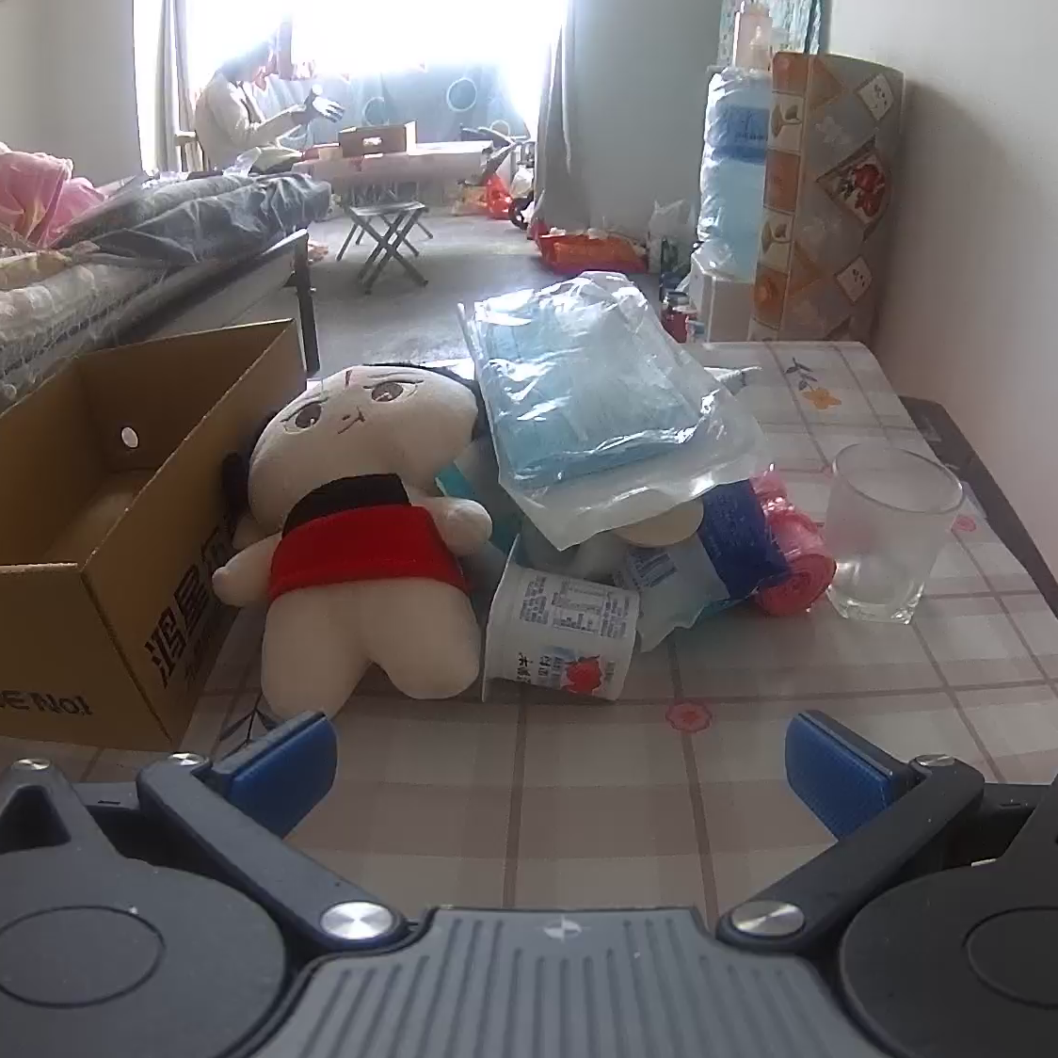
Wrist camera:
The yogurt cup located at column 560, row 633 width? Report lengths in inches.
Looks like 2.4 inches.
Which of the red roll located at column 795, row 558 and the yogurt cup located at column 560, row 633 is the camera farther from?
The red roll lies farther out.
